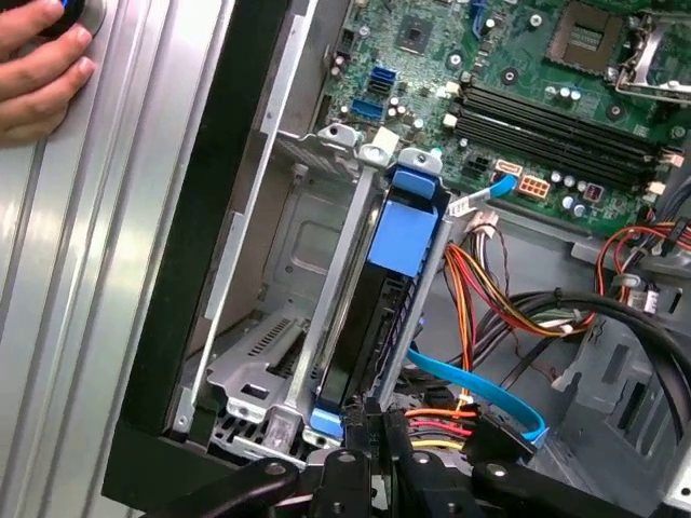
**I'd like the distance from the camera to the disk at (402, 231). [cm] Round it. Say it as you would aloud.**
Seventeen centimetres

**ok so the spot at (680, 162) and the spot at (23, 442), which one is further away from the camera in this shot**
The spot at (23, 442)

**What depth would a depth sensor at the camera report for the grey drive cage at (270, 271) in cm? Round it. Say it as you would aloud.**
Thirty-four centimetres

